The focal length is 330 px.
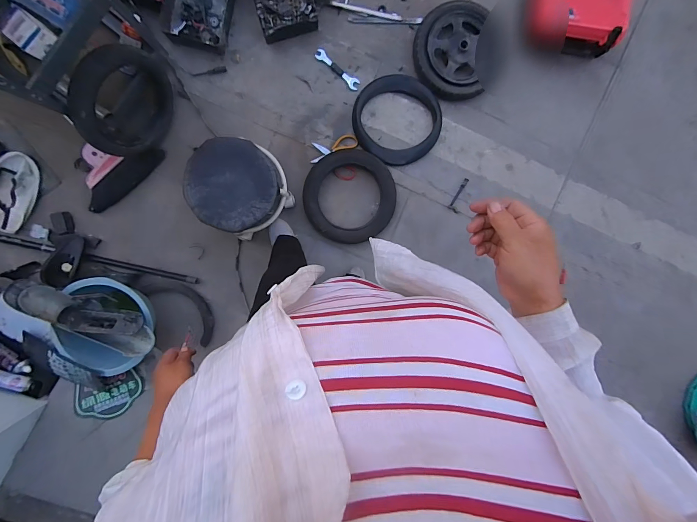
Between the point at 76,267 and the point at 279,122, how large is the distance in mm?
960

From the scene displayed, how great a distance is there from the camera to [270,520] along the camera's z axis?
0.154 metres

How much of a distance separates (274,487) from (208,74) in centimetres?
149.6

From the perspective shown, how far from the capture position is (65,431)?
130.2 cm

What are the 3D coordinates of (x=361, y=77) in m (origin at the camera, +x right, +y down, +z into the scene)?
(0.054, -0.741, 1.338)

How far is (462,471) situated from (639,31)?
6.513 ft

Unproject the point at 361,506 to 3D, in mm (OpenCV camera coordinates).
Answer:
(6, 120, 162)

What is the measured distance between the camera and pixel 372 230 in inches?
53.25

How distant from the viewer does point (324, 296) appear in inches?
15.50

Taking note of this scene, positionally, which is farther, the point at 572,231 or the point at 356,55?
the point at 572,231

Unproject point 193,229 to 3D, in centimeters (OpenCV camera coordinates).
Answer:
(-62.8, -12.8, 134.1)

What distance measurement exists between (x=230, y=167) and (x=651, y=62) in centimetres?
182.1

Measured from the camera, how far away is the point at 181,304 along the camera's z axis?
137.2cm

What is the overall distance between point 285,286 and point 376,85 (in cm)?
120.8

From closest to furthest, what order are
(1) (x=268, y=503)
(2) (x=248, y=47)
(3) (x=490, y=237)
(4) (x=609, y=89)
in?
1. (1) (x=268, y=503)
2. (3) (x=490, y=237)
3. (2) (x=248, y=47)
4. (4) (x=609, y=89)

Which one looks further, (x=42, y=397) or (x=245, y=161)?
(x=42, y=397)

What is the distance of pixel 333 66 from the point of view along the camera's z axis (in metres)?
1.305

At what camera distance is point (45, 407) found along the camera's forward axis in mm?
1282

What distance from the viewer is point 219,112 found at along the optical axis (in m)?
1.293

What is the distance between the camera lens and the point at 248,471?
0.166 meters

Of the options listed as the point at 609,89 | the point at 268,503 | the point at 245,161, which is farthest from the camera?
the point at 609,89

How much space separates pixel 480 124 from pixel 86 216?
5.327 feet

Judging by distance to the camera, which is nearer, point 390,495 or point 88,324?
point 390,495
